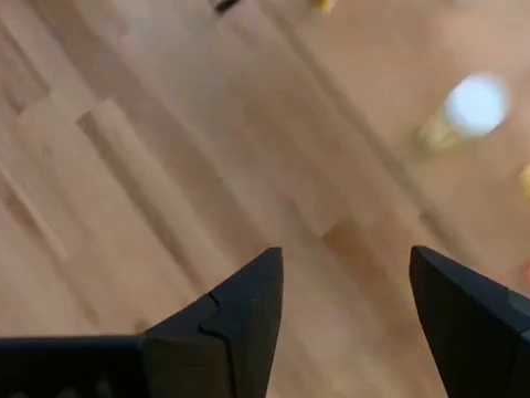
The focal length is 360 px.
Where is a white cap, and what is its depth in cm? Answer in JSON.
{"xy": [477, 101], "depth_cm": 16.5}
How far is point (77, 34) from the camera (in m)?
0.38
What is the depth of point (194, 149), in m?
0.37
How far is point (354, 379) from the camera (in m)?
0.35
